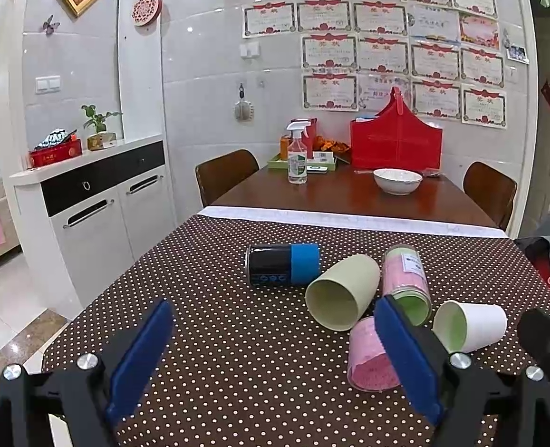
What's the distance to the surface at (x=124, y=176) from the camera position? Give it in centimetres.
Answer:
137
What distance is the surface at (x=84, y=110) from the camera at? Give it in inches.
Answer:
51
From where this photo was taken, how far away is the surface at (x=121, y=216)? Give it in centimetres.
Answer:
136
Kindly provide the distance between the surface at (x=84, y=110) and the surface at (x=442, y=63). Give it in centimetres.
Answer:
192
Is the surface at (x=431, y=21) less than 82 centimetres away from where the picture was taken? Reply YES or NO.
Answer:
NO
